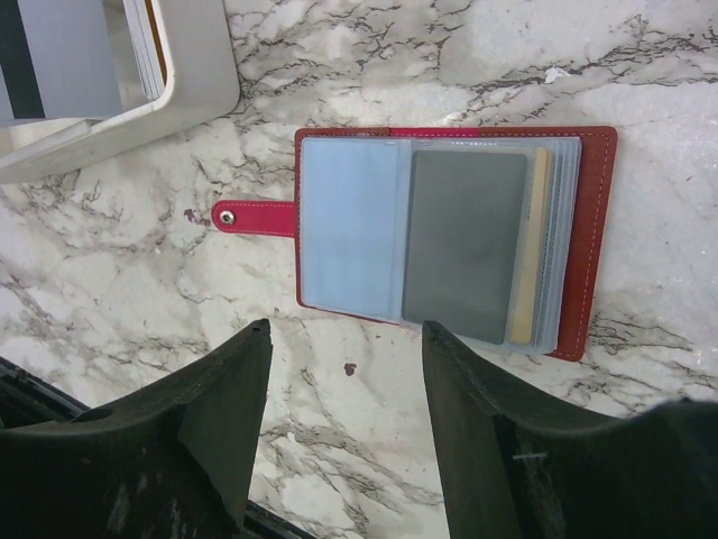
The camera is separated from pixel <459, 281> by 205 mm.
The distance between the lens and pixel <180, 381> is 93 mm.
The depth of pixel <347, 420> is 276 mm.
